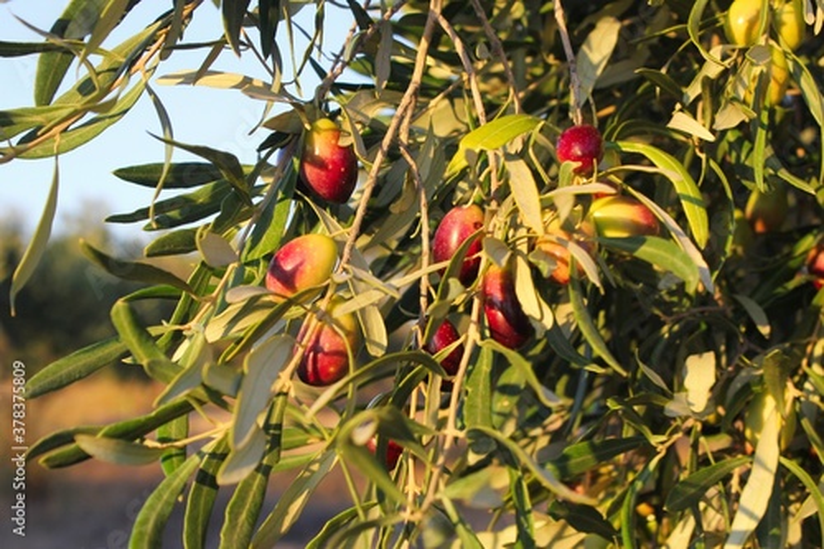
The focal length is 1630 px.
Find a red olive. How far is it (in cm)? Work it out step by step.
Location: (328, 164)
Opposite edges: (318, 119), (338, 203)
Size in the image = √((338 - 318)² + (203 - 119)²) = 86 px
Real size ≈ 2.7 cm
Depth = focal length × real size / size in the image = 1630 × 2.7 / 86 = 51.2 cm
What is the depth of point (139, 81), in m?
0.52
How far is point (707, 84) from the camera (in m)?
0.54
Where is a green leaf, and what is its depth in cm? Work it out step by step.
Location: (37, 241)
Opposite edges: (12, 315), (56, 157)
Size in the image = √((56 - 12)² + (315 - 157)²) = 164 px
Real size ≈ 4.4 cm
Depth = focal length × real size / size in the image = 1630 × 4.4 / 164 = 43.7 cm
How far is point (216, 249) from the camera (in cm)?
46.6
